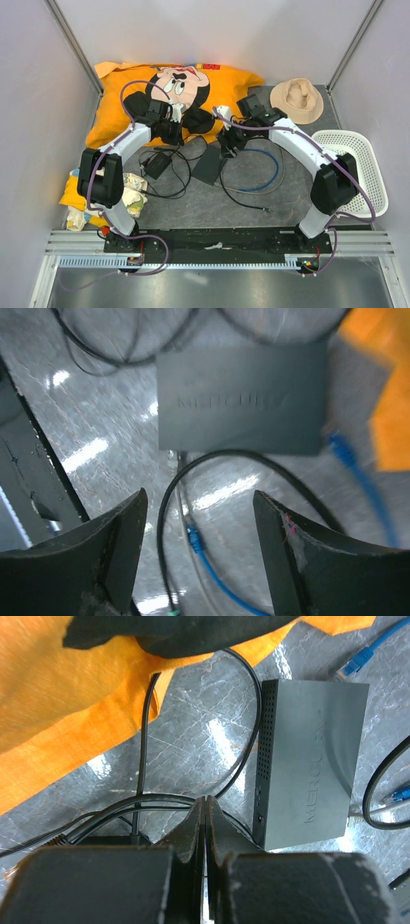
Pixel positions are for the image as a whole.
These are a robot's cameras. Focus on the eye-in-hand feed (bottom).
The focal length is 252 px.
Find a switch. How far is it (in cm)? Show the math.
Pixel: (313, 759)
Opposite edges: (304, 844), (315, 681)
Span in pixels = √((315 − 304)² + (844 − 681)²) = 163 px
Actual span ≈ 15.7 cm
Distance = focal length × actual span ÷ span in pixels = 252 × 15.7 ÷ 163 = 24.3 cm
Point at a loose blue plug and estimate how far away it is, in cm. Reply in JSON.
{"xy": [359, 661], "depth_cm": 23.2}
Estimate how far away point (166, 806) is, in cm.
22.3
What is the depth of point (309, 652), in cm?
23.2
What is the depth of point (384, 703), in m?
0.275
